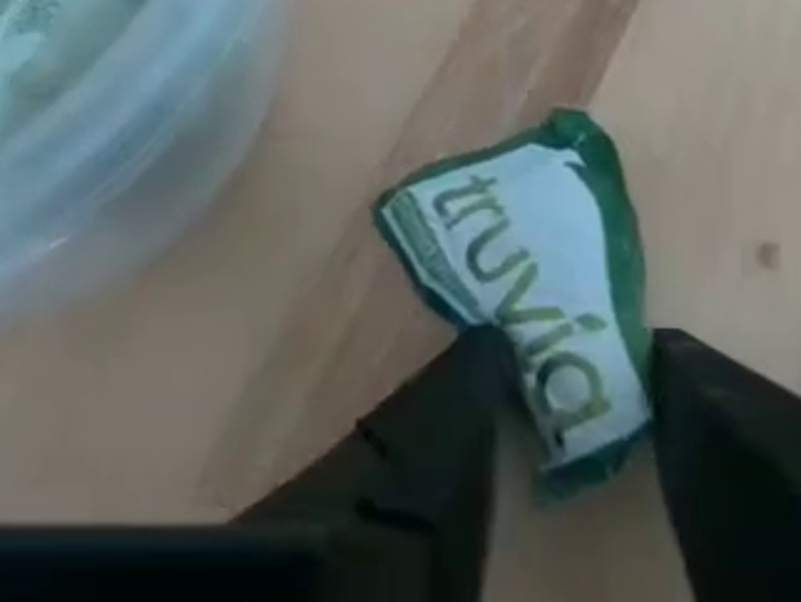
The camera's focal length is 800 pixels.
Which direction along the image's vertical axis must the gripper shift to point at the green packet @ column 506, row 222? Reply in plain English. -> Should be up.
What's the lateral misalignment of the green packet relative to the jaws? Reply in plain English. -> 0.4 inches to the left, approximately.
